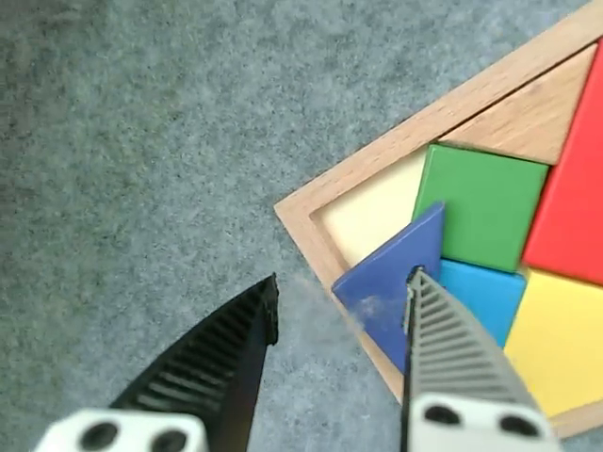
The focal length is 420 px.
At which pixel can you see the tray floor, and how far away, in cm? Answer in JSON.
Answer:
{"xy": [368, 208], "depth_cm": 15.1}

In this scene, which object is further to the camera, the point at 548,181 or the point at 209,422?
the point at 548,181

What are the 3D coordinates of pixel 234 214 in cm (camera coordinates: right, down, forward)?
(-2.7, -0.5, 16.8)

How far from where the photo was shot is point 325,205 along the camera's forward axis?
15.3 cm

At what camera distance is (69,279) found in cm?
19.7

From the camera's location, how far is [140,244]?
183 mm

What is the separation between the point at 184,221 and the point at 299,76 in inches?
2.90

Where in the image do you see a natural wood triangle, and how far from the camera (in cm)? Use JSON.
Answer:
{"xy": [528, 119], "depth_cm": 12.7}

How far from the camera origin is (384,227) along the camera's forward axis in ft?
0.496

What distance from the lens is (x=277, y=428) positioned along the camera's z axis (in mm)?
185

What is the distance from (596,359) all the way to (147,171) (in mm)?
174

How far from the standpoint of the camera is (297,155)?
15.6cm

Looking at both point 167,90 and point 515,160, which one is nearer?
point 515,160

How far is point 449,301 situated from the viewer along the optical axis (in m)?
0.109

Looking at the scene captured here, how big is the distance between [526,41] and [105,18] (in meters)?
0.148

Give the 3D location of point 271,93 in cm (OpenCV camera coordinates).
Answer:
(-1.1, -4.8, 15.3)

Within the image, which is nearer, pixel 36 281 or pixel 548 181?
pixel 548 181

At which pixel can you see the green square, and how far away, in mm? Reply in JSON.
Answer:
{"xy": [483, 202], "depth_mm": 133}

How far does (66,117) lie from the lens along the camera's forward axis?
0.582 feet

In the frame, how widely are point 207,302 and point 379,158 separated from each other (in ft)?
0.310
